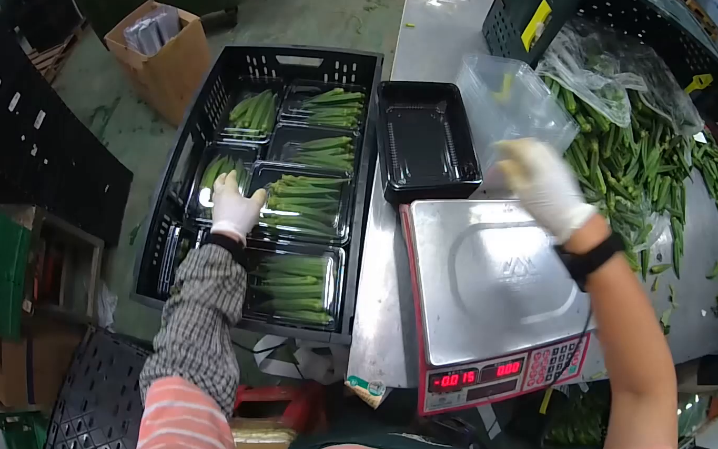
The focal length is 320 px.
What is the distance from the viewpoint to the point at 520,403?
3.564 ft

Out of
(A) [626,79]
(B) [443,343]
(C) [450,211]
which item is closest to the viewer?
(B) [443,343]

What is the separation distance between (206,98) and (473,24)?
712 millimetres

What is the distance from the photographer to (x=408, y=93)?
56.5 cm

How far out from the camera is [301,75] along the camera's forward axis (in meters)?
0.72

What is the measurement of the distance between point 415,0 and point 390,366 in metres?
0.91

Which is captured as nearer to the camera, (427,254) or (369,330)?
(427,254)

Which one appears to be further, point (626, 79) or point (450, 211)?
point (626, 79)

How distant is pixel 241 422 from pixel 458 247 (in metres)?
0.76

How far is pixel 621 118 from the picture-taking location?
0.43m

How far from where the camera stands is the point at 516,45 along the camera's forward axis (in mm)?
560

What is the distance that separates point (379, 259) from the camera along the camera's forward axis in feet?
1.69

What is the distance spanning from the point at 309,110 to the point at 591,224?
2.134 ft

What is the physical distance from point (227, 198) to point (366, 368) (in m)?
0.33

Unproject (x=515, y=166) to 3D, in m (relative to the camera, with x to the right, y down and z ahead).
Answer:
(0.166, -0.062, 0.312)

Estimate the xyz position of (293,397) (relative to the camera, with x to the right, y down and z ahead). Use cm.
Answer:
(-25.0, 61.5, 102.3)

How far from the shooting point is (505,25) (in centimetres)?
60.1

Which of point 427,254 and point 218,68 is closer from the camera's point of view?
point 427,254

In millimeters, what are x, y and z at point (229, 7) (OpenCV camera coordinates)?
(-877, -1368, 1608)

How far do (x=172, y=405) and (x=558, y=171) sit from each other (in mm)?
444

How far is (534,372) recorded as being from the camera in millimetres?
407

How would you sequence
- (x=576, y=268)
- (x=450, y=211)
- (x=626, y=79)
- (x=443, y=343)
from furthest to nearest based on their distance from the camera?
(x=626, y=79)
(x=450, y=211)
(x=443, y=343)
(x=576, y=268)

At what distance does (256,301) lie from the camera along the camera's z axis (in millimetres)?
557
